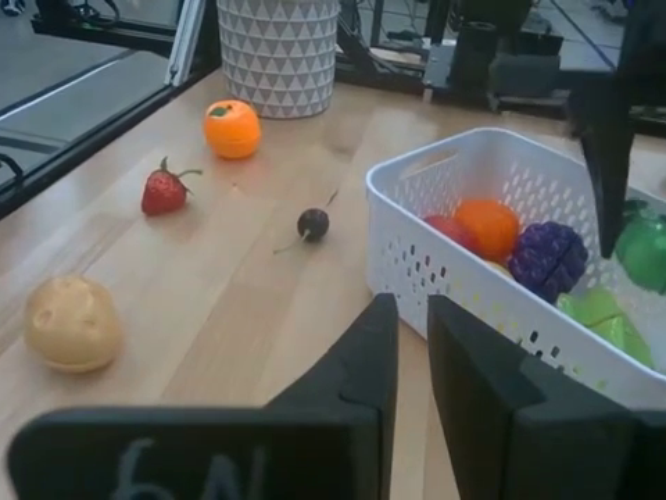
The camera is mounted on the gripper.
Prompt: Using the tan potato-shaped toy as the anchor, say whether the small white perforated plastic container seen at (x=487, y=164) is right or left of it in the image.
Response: Right

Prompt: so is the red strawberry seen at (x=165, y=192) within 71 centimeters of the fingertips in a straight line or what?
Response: Yes

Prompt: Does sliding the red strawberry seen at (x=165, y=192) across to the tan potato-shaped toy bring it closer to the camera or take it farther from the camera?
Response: Closer

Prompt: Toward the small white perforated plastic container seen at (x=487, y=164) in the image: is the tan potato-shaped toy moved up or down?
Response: Up

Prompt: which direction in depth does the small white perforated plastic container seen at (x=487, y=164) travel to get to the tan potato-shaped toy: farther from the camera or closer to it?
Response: Closer

